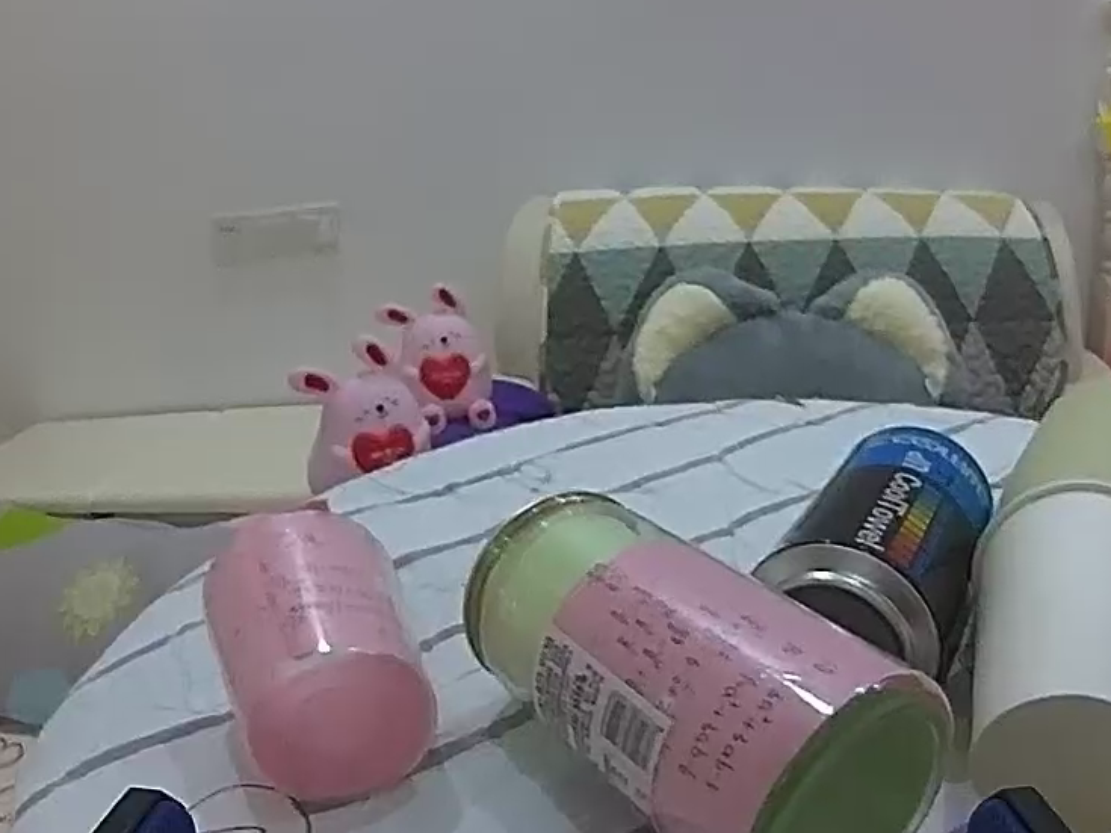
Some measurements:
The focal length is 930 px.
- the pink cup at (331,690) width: 5.2 centimeters.
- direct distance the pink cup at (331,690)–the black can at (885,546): 15.6 centimeters.
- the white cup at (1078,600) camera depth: 21.9 centimeters.
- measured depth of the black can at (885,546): 25.3 centimeters.
